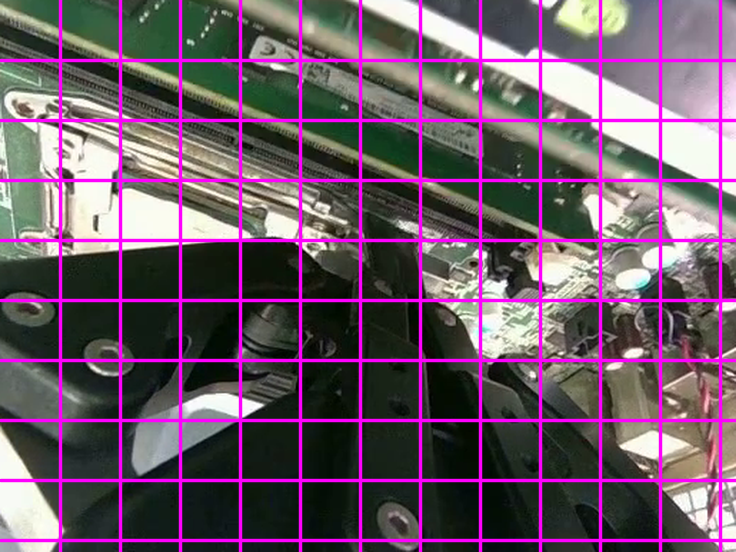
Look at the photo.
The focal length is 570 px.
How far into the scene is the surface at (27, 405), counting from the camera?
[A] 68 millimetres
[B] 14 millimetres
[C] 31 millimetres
A
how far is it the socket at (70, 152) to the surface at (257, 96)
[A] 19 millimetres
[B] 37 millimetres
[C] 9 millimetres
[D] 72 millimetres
D
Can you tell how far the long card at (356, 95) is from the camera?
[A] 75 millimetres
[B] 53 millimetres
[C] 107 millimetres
C
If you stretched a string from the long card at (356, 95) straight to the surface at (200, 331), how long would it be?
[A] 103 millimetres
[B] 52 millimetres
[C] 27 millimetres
B
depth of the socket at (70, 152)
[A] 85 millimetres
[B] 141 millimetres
B
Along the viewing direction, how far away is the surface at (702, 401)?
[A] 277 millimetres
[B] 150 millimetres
B
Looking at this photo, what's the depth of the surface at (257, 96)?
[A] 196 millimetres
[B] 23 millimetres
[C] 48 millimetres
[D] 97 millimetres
D
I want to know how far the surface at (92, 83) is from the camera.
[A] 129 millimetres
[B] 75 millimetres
A
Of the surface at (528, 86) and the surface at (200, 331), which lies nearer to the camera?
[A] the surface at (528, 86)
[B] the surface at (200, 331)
A
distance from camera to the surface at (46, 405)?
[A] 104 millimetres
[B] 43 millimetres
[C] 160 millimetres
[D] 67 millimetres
D
